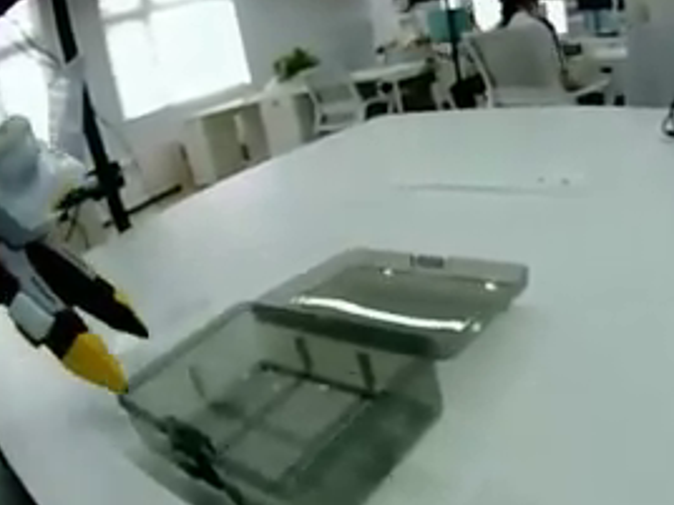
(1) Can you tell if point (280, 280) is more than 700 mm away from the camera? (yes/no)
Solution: No
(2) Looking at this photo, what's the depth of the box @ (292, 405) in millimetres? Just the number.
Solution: 318
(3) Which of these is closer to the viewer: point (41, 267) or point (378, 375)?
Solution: point (378, 375)
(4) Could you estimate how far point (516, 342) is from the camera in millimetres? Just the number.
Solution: 321
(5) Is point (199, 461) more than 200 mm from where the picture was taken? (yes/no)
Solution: Yes
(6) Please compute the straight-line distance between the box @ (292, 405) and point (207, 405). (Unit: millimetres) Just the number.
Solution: 66
